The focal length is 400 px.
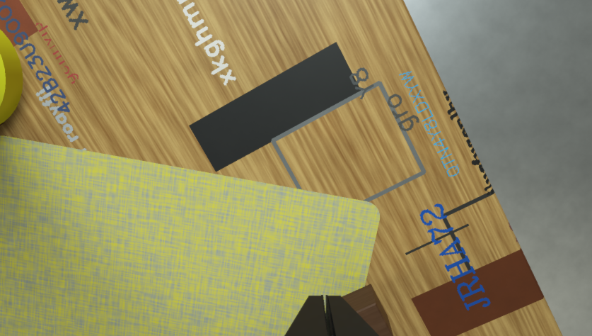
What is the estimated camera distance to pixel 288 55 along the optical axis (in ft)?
0.954

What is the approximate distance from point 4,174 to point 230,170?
7.29 inches

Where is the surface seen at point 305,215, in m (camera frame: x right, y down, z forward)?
(0.008, 0.037, 0.313)

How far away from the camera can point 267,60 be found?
0.959ft

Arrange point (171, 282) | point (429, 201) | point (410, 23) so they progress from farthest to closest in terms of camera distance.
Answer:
point (171, 282) > point (429, 201) > point (410, 23)

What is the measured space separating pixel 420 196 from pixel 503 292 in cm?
10.4

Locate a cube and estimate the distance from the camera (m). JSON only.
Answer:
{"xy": [370, 310], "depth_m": 0.292}

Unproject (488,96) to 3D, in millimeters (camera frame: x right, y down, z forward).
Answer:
(433, -159, 891)

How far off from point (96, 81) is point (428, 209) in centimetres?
27.3

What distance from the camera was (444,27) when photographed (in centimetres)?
86.9

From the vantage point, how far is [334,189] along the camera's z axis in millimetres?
308

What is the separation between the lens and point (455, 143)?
29.6cm

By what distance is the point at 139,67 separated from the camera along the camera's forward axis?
11.76 inches

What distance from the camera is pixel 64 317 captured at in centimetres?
34.4

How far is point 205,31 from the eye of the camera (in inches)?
11.46

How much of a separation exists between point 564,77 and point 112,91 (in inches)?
36.92

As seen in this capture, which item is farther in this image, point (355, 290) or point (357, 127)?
point (355, 290)

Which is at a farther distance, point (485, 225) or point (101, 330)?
point (101, 330)
